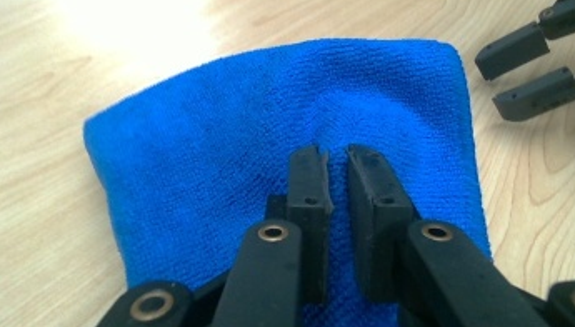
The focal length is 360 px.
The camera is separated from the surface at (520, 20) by 0.304 m.
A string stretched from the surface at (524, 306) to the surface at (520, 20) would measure 0.337 m.
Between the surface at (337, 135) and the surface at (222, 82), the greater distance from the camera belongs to the surface at (222, 82).
